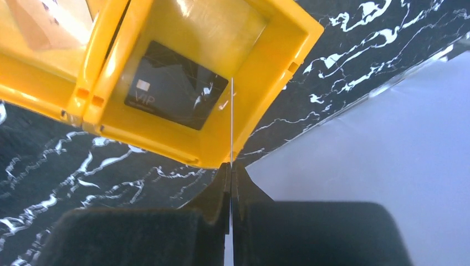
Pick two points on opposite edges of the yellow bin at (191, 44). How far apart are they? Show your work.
Actual size ≈ 11.9 cm
Edges: (115, 40), (277, 94)
Size in pixels = √((277 - 115)² + (94 - 40)²) = 171 px
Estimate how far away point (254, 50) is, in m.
0.24
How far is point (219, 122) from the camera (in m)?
0.26
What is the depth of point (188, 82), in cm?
24.5
